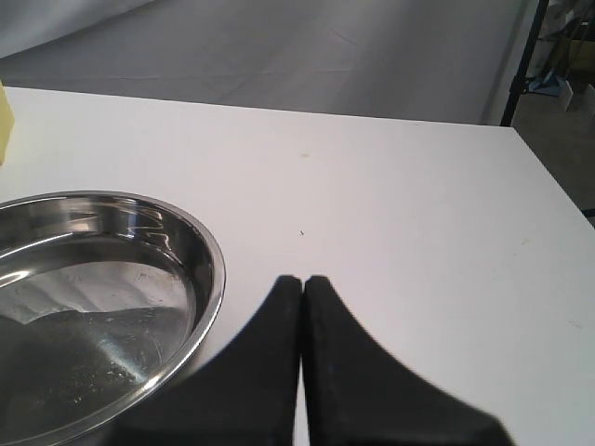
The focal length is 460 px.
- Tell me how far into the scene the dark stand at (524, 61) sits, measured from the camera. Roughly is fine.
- 101 centimetres.
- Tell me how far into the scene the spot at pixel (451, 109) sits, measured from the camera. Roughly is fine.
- 107 centimetres.
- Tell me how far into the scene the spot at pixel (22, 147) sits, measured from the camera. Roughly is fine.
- 52 centimetres.
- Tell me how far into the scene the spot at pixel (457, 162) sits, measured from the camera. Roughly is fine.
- 58 centimetres.
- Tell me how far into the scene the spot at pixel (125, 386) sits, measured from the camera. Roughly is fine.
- 28 centimetres.
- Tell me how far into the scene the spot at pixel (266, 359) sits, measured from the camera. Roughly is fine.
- 8 centimetres.
